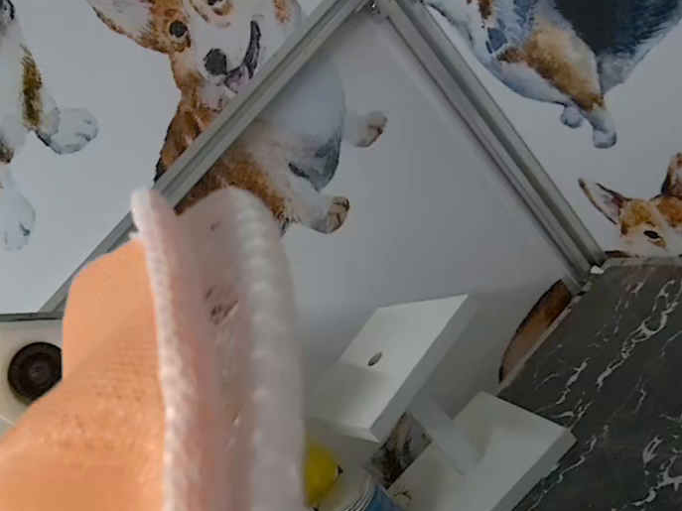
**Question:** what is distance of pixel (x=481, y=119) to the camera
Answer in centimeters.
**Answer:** Roughly 84.1 cm

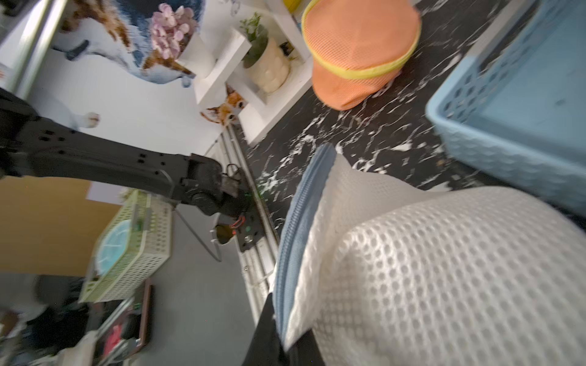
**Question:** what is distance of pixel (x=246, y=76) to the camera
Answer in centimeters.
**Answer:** Roughly 48.8 cm

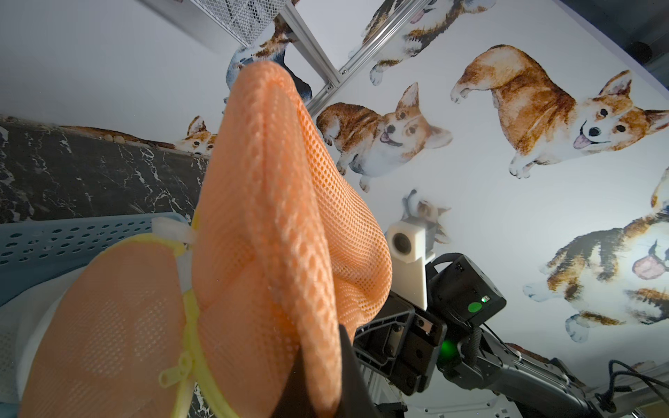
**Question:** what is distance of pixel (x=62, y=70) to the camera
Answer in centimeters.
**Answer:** Roughly 36.9 cm

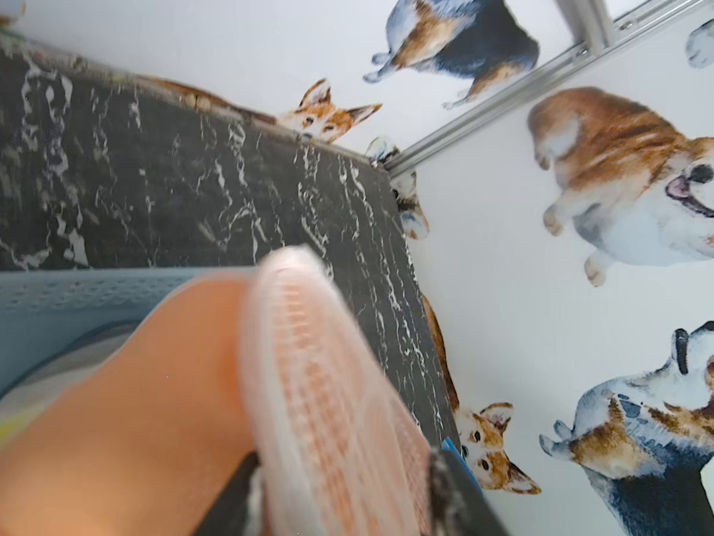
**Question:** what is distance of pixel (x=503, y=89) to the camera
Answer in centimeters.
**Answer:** Roughly 70.2 cm

